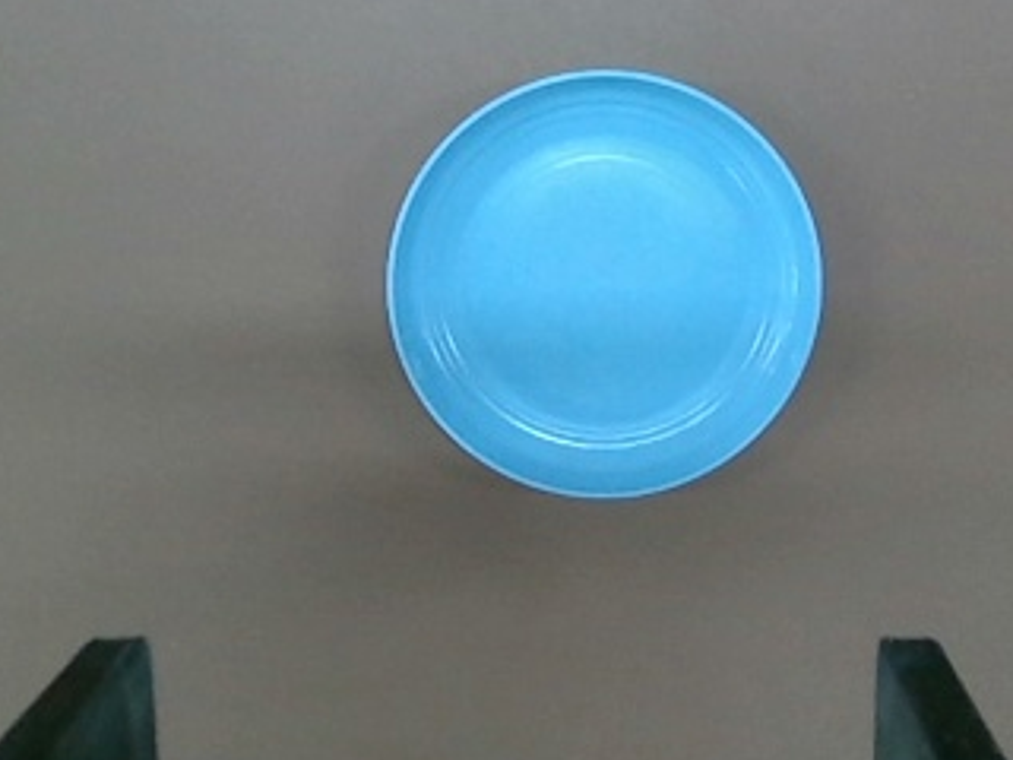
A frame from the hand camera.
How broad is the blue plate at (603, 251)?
20 centimeters.
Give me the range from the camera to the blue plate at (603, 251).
58 centimeters.
